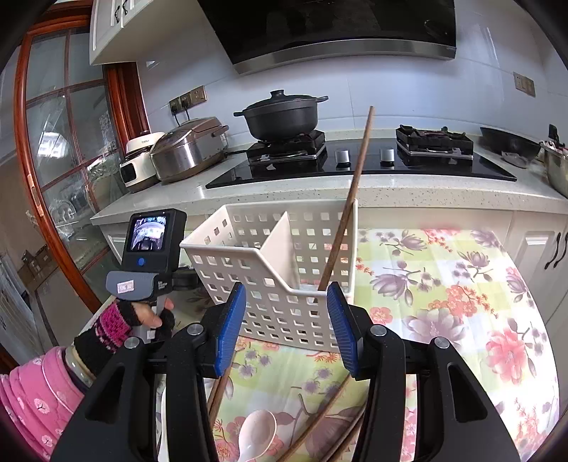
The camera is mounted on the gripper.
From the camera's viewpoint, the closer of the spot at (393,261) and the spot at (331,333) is the spot at (331,333).
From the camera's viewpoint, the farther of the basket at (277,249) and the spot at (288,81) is the spot at (288,81).
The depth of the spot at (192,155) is 28 inches.
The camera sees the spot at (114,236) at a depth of 31 inches.
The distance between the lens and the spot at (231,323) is 4 inches.
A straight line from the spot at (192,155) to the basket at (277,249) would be 27 inches long.
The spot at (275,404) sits 7 inches from the camera.
